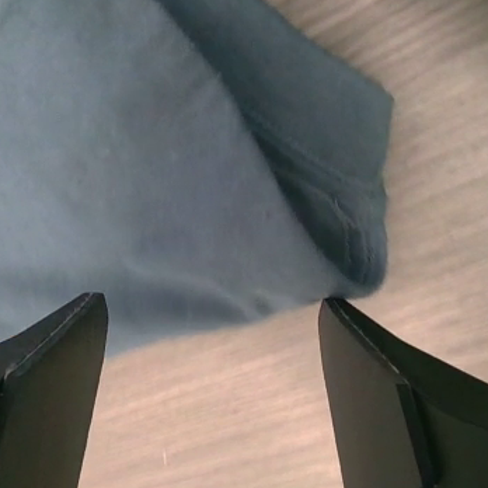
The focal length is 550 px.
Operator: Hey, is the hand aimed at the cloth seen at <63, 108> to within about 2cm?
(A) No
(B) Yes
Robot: A
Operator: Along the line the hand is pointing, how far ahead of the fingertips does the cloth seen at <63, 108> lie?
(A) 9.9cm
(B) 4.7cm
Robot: B
